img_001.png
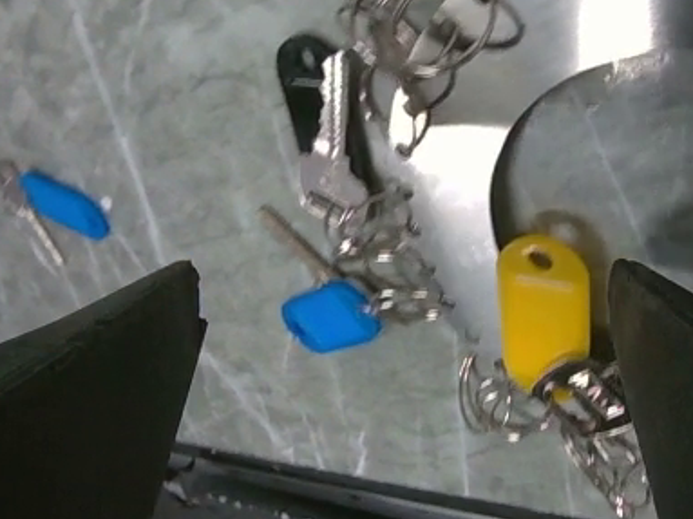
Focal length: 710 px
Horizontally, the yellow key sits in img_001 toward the right.
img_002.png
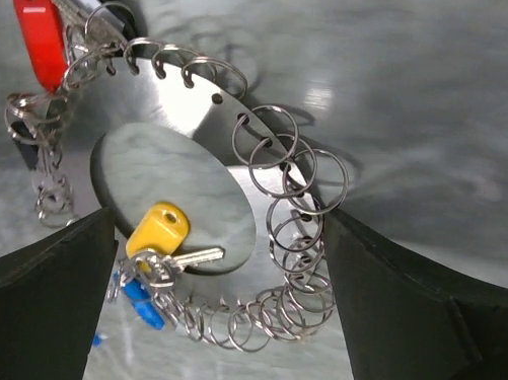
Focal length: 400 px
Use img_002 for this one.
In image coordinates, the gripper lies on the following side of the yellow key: right.
